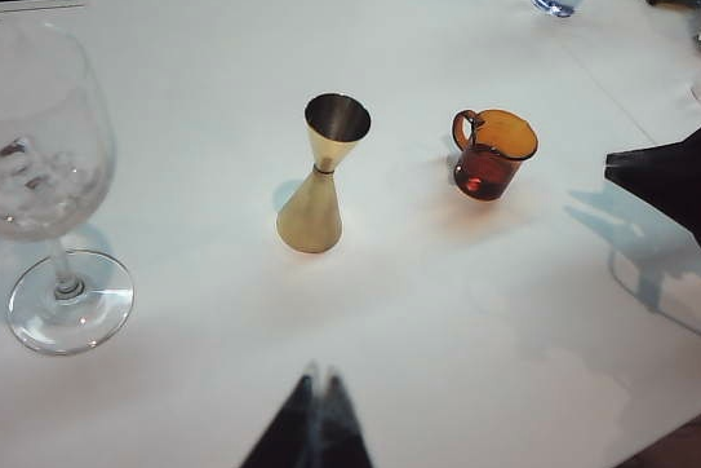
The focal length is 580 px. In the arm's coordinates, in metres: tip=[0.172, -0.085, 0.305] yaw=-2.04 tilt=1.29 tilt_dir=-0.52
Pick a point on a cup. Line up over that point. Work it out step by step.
Cup: at (501, 141)
Going straight down, the gripper lands: below the image
Error right in the image ~ 0.151 m
Error up in the image ~ 0.322 m
Image right, in the arm's axes = (cos(yaw), sin(yaw)) = (cos(-2.04), sin(-2.04)) = (-0.452, -0.892)
Image up, in the arm's axes = (-sin(yaw), cos(yaw)) = (0.892, -0.452)
Move = error right * image right + error up * image up = 0.151 * (-0.452, -0.892) + 0.322 * (0.892, -0.452) = (0.219, -0.280) m
Target = tip + move = (0.172, -0.085) + (0.219, -0.280) = (0.391, -0.365) m
Length of the move = sqrt(0.219**2 + (-0.280)**2) = 0.355 m
Lined up already (within 0.02 m)? 0.355 >= 0.02, so no
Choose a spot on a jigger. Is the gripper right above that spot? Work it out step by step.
Jigger: at (309, 223)
Going straight down, the gripper lands: below the image
Error right in the image ~ -0.001 m
Error up in the image ~ 0.235 m
Image right, in the arm's axes = (cos(yaw), sin(yaw)) = (cos(-2.04), sin(-2.04)) = (-0.452, -0.892)
Image up, in the arm's axes = (-sin(yaw), cos(yaw)) = (0.892, -0.452)
Move = error right * image right + error up * image up = -0.001 * (-0.452, -0.892) + 0.235 * (0.892, -0.452) = (0.210, -0.105) m
Target = tip + move = (0.172, -0.085) + (0.210, -0.105) = (0.382, -0.190) m
Length of the move = sqrt(0.210**2 + (-0.105)**2) = 0.235 m
Lined up (within 0.02 m)? 0.235 >= 0.02, so no
